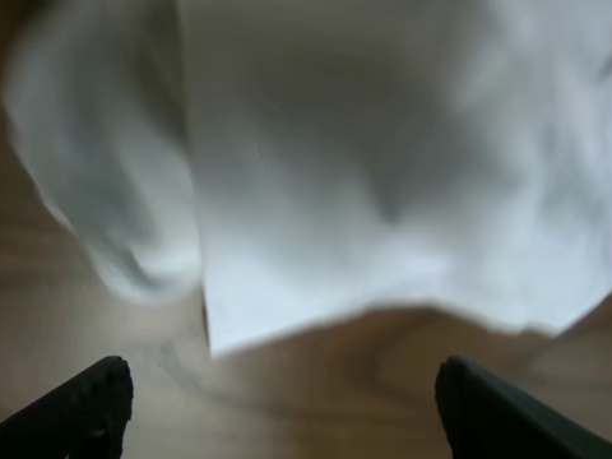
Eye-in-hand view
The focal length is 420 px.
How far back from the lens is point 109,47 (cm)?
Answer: 13.4
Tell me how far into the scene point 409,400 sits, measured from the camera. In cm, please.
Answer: 22.7
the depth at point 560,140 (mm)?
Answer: 198
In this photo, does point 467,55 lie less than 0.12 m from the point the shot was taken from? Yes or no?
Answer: no
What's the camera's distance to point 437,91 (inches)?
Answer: 6.8
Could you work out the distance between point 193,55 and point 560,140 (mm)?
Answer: 168
